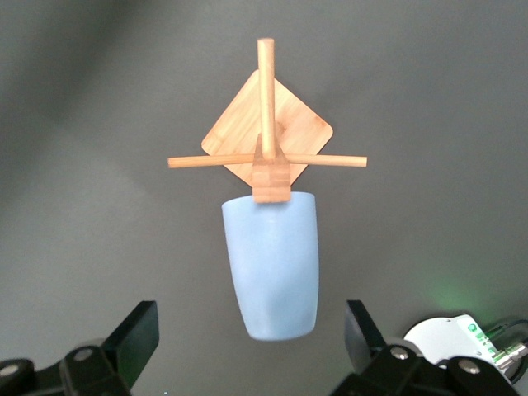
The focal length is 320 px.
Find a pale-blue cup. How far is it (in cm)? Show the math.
Location: (270, 237)
Opposite edges: (231, 270), (318, 263)
Size in pixels = sqrt((318 - 231)^2 + (270 - 263)^2) = 87 px
True size: about 6.8 cm
Distance from the camera = focal length * true size / size in pixels = 320 * 6.8 / 87 = 25.0 cm
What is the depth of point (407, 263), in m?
0.601
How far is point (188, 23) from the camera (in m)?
0.490
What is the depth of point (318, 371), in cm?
66.0
